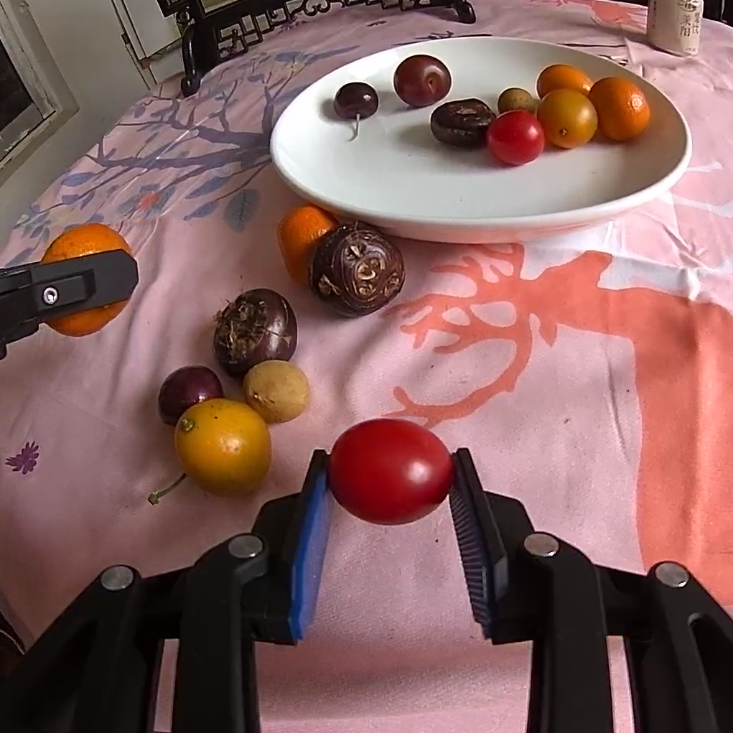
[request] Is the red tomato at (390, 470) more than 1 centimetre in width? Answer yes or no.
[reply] yes
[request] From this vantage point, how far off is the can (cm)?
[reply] 30.1 centimetres
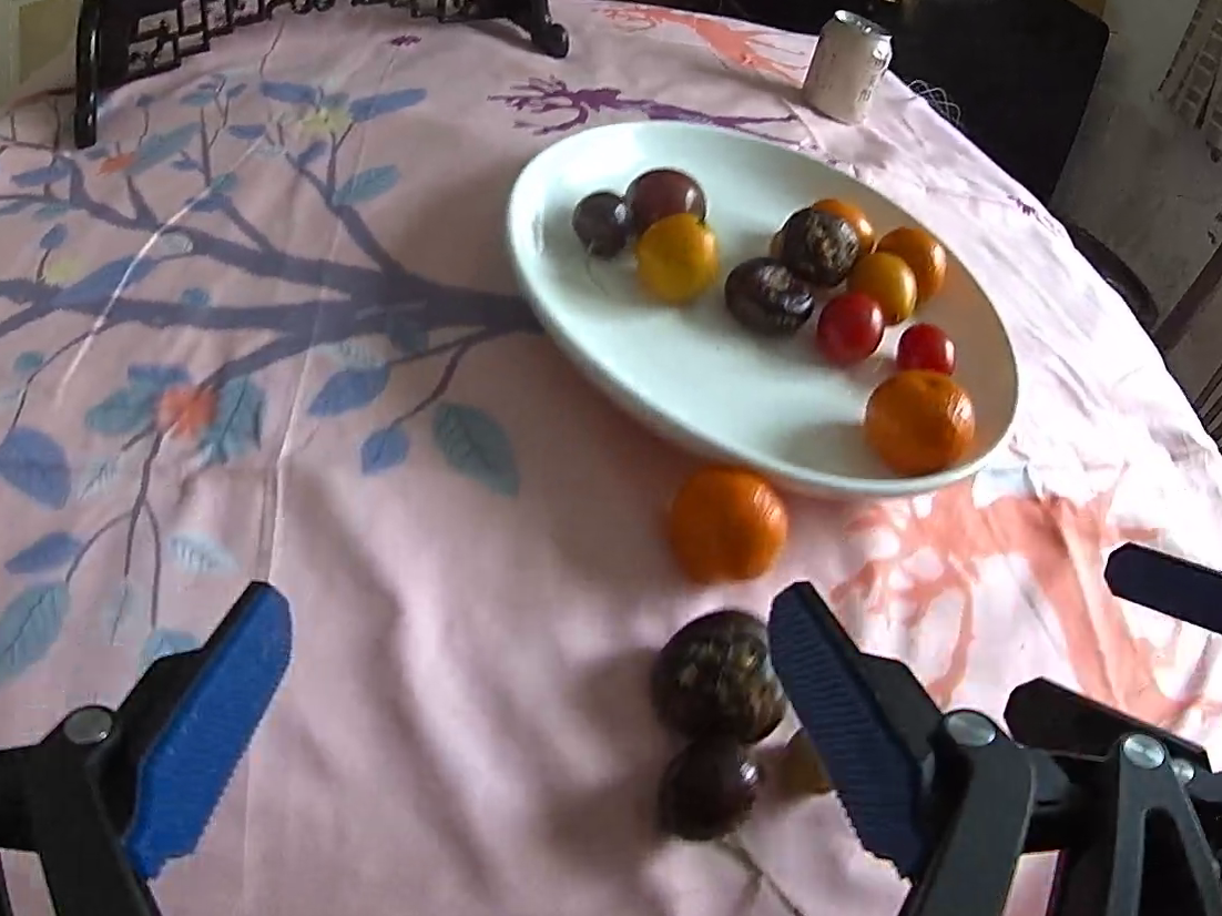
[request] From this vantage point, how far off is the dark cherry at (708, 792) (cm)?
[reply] 15.2 centimetres
